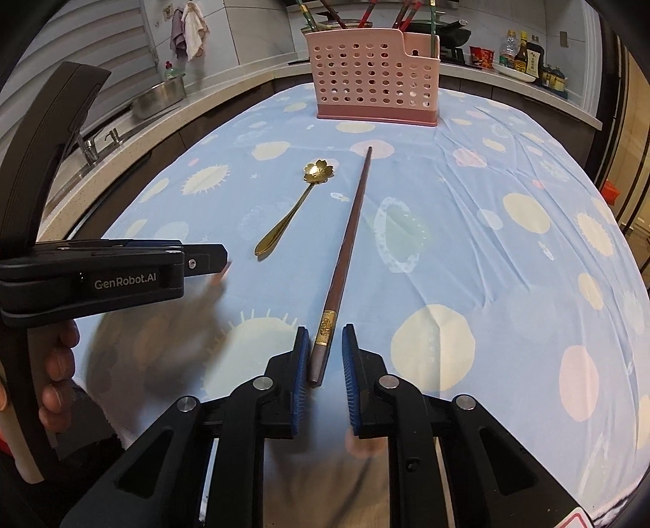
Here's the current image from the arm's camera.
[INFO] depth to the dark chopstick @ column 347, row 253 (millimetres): 160
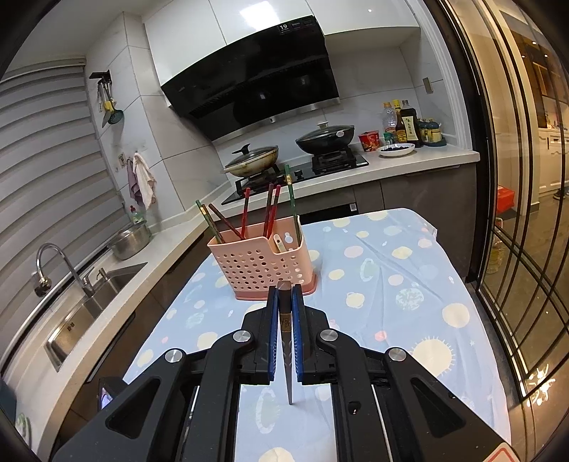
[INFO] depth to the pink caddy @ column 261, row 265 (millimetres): 413
